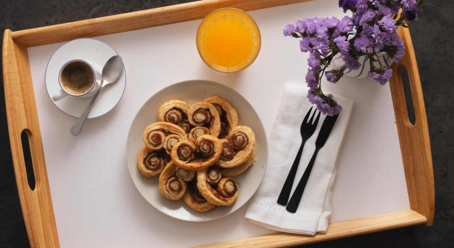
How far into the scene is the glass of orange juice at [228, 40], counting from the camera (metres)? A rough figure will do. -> 0.73 metres
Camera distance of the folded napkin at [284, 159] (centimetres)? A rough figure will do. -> 76 centimetres
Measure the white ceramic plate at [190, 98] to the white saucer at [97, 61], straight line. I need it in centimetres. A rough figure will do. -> 14 centimetres
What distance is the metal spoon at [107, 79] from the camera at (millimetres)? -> 746 millimetres
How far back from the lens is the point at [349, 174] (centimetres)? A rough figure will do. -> 77 centimetres
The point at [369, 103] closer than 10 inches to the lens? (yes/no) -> no
